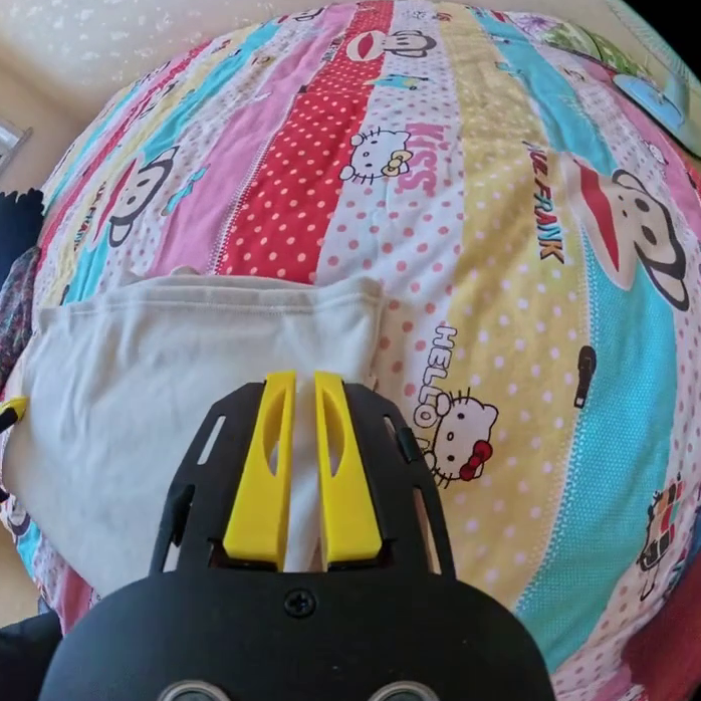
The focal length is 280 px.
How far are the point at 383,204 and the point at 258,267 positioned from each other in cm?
11.7

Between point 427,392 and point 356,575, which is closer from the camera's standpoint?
point 356,575

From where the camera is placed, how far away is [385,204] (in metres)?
0.220

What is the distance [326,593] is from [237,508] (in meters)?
0.032

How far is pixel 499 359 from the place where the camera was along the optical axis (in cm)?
17.4

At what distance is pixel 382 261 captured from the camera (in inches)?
8.20

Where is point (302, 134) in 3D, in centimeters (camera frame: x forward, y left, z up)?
(26.9, 4.3, 24.9)

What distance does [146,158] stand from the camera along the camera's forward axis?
33.6 centimetres

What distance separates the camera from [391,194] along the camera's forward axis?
0.222m

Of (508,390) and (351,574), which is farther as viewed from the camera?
(508,390)

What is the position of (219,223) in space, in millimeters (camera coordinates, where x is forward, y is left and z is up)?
(254, 128, 134)

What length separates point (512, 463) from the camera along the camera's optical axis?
0.514ft

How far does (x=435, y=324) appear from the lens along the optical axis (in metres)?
0.186

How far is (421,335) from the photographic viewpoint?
0.611 feet

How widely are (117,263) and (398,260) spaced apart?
1.143ft

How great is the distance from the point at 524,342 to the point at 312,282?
0.159m

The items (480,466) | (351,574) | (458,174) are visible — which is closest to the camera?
(351,574)

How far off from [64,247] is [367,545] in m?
0.639

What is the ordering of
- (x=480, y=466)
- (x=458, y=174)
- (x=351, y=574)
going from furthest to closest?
(x=458, y=174) → (x=480, y=466) → (x=351, y=574)

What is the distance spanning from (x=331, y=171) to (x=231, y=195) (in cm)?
10.9

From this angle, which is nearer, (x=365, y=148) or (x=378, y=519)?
(x=378, y=519)

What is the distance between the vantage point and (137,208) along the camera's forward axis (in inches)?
11.67

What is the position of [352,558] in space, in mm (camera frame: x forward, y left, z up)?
(54, -2, -48)
